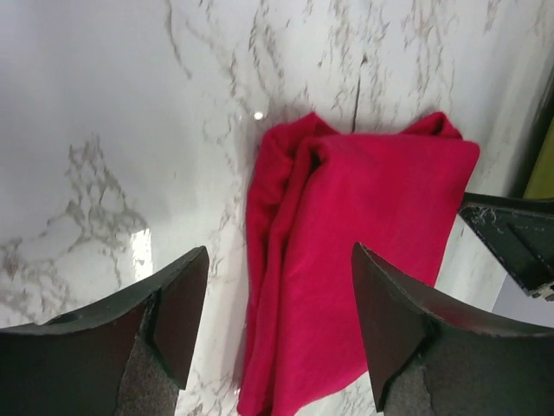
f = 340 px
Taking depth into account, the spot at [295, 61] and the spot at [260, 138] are 43 millimetres apart.
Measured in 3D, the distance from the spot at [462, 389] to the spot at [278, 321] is 151 millimetres.
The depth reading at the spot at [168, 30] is 133 millimetres.
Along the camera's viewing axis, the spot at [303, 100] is 187 millimetres out.
